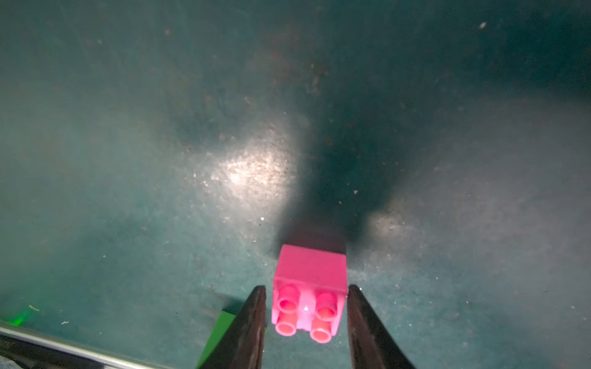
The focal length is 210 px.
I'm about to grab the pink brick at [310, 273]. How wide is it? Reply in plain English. Looks like 0.030 meters.
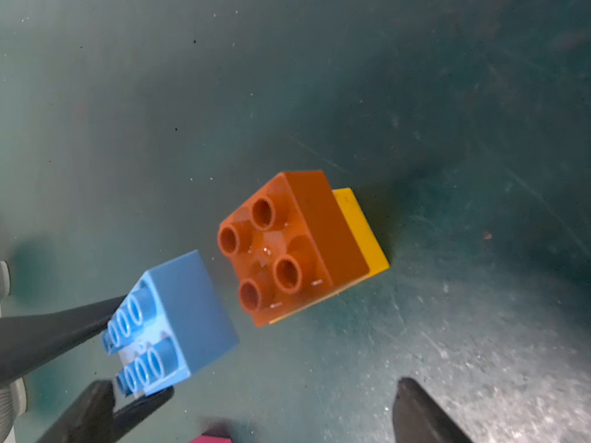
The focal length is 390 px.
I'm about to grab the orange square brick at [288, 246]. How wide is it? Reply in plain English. Looks like 0.035 meters.
